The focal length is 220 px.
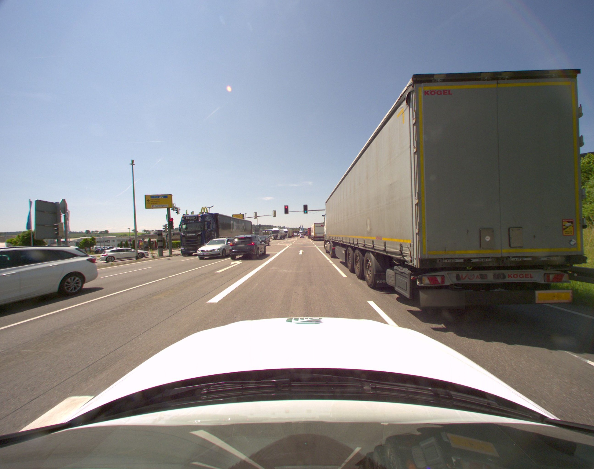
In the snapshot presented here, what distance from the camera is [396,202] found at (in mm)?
4169

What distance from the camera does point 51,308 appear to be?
508 centimetres

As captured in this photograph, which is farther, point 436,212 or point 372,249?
point 372,249

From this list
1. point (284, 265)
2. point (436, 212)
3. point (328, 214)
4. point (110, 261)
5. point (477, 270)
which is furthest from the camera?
point (328, 214)

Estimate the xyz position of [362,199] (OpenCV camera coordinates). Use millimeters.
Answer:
(1799, -983, 6506)

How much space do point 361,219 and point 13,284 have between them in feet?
28.5

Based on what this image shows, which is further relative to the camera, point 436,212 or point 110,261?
point 110,261

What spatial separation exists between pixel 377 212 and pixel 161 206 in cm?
2342

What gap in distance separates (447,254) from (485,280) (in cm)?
81

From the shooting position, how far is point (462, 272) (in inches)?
190

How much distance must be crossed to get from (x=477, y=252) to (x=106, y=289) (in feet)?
31.1

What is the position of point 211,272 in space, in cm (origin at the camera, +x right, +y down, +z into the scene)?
(-375, 162, 932)

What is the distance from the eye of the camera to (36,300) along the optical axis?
5.97 metres

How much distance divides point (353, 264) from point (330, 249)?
6872 millimetres

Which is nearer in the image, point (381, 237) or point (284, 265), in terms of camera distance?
point (381, 237)

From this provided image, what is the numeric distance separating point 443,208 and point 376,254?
268 centimetres

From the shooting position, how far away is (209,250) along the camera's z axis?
1648cm

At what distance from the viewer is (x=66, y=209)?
1450 cm

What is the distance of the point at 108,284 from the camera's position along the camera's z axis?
315 inches

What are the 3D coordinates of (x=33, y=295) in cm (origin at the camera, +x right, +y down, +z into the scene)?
(-664, 152, 551)

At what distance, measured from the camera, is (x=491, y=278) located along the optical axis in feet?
10.5

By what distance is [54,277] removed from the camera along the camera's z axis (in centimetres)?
596

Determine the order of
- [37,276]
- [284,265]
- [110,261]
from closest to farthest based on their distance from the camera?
[37,276] < [110,261] < [284,265]
